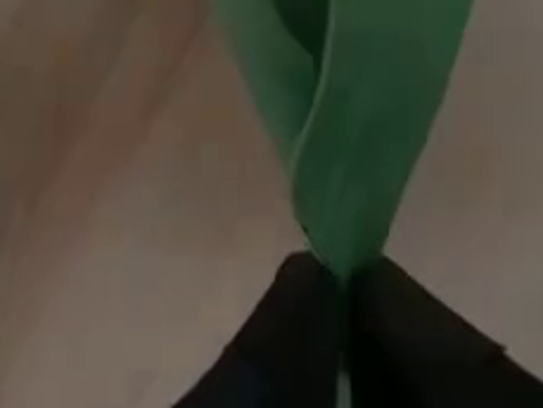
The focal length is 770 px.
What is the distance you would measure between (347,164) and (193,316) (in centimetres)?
4.2

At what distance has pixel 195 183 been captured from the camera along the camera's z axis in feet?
0.399

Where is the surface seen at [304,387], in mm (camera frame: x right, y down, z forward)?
(3, 16, 68)

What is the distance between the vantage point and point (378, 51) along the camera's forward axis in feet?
0.332

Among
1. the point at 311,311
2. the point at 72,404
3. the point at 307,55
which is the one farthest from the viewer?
the point at 72,404

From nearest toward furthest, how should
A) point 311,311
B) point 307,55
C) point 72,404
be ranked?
point 311,311 → point 307,55 → point 72,404

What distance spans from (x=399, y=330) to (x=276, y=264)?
0.161 ft

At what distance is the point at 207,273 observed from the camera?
12.7cm

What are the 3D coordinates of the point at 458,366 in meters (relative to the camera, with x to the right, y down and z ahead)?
(0.017, 0.015, 0.071)

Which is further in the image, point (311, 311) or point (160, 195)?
point (160, 195)

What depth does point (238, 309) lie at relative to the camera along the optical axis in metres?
0.129

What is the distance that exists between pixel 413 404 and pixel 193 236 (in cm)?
6.3

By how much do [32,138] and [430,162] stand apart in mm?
62

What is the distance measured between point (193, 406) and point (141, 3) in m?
0.067

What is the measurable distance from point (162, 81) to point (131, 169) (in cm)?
1.5

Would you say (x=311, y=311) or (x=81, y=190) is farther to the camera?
(x=81, y=190)

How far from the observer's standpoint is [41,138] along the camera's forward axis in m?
0.118

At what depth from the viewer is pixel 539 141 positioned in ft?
0.399

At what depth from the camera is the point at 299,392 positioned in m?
0.067

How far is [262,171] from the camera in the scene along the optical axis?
12.1 centimetres

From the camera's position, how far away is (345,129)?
0.104 metres

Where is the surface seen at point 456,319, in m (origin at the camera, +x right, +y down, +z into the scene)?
(0.020, 0.012, 0.083)
